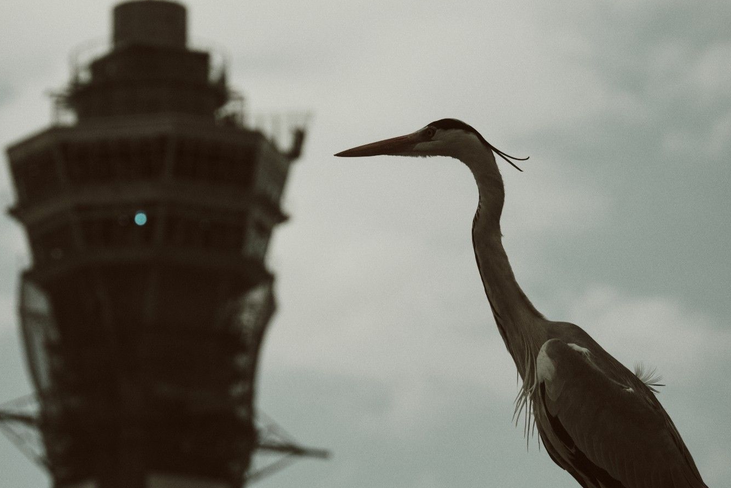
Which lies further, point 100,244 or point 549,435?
point 100,244

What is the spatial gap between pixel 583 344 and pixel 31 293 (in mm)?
68304

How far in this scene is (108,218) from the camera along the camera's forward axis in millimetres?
77236

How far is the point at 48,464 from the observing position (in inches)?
3035

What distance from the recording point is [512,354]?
13.8 metres

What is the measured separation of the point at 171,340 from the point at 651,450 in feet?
208

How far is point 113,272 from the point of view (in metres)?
76.3

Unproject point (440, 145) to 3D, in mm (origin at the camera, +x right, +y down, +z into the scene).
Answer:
(665, -865, 13768)

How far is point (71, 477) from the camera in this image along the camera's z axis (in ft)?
251

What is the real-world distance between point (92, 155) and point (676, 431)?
6771 cm

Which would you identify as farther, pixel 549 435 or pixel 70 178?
pixel 70 178

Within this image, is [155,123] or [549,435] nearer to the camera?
[549,435]

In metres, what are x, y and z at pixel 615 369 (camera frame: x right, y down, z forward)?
(2.15, 1.08, 13.45)

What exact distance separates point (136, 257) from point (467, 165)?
6319 centimetres

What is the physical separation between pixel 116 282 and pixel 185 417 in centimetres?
744

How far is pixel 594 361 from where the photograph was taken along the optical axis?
43.4 ft

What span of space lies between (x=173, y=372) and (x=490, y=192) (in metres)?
63.0

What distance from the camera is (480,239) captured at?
13492 millimetres

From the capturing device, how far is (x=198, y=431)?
7614cm

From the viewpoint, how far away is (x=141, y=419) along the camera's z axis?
245 ft

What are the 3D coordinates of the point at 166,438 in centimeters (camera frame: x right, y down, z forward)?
(-968, 945, 7576)
